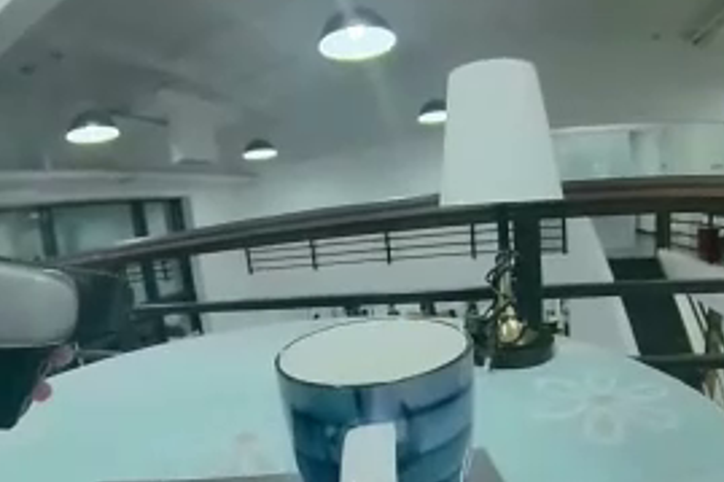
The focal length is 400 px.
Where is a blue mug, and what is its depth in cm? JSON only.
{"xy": [372, 394], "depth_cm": 12.1}
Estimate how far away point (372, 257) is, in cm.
666.4
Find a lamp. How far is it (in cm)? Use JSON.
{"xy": [356, 33], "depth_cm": 223.0}
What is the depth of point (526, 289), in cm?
85.0
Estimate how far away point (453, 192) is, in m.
0.484
